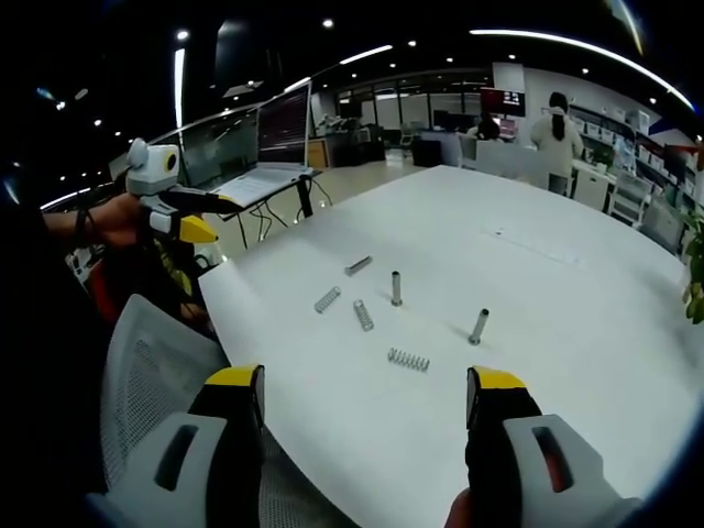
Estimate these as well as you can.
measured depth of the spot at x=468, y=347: 10.7 inches.
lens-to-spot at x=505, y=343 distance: 10.3 inches.
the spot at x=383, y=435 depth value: 7.8 inches.
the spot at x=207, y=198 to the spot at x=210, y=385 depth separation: 8.6 inches.
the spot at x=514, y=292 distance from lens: 13.2 inches.
